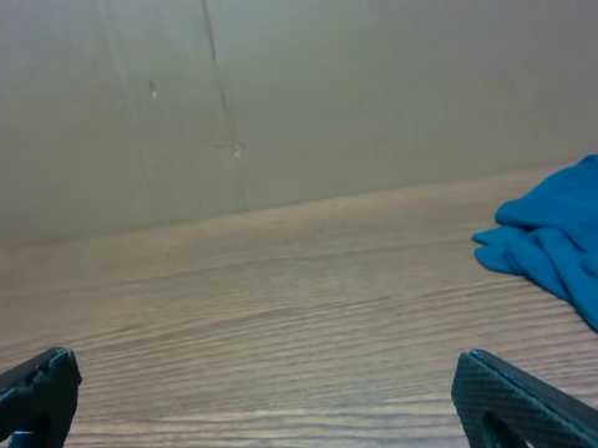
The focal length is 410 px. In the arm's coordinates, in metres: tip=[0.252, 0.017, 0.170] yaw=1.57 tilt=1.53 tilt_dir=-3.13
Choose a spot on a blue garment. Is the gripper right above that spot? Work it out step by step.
Blue garment: at (581, 237)
Going straight down, the gripper lands: below the image
Error right in the image ≈ 0.271 m
Error up in the image ≈ 0.269 m
Image right, in the arm's axes = (cos(yaw), sin(yaw)) = (cos(1.57), sin(1.57)) = (0.001, 1.000)
Image up, in the arm's axes = (-sin(yaw), cos(yaw)) = (-1.000, 0.001)
Move = error right * image right + error up * image up = 0.271 * (0.001, 1.000) + 0.269 * (-1.000, 0.001) = (-0.269, 0.271) m
Goal = tip + move = (0.252, 0.017) + (-0.269, 0.271) = (-0.017, 0.288) m
Length of the move = sqrt((-0.269)^2 + 0.271^2) = 0.382 m
Lined up (within 0.02 m)? 0.382 >= 0.02, so no
